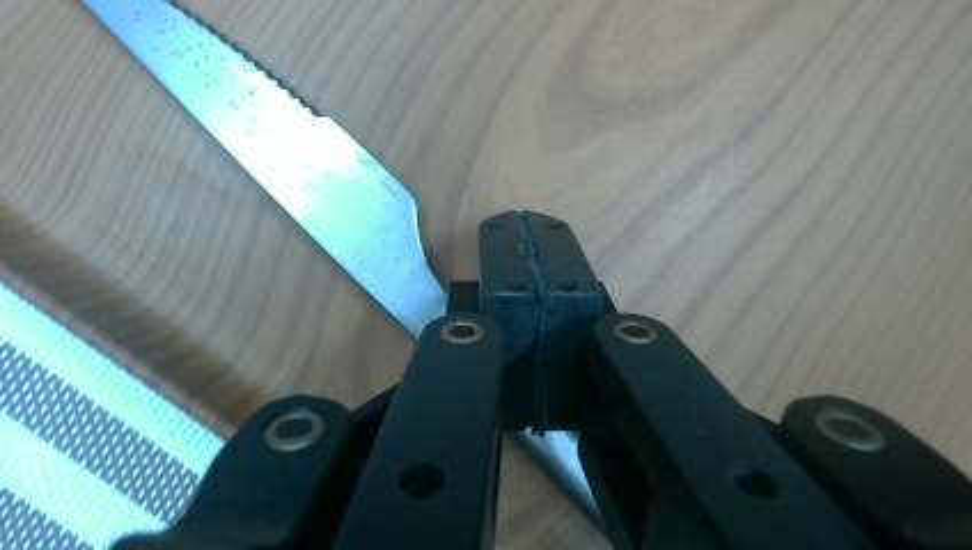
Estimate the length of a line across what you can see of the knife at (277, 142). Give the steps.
Real span ≈ 1.9 cm
Edge pixels: (248, 172), (311, 109)
Span in pixels = √((311 − 248)² + (172 − 109)²) = 89 px
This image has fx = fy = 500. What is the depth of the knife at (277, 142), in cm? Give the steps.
Distance = focal length × real span ÷ span in pixels = 500 × 1.9 ÷ 89 = 10.7 cm
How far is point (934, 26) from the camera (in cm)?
12.9
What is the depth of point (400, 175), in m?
0.11
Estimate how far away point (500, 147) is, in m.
0.11
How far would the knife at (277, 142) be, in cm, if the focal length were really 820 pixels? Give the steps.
Distance = focal length × real span ÷ span in pixels = 820 × 1.9 ÷ 89 = 17.5 cm
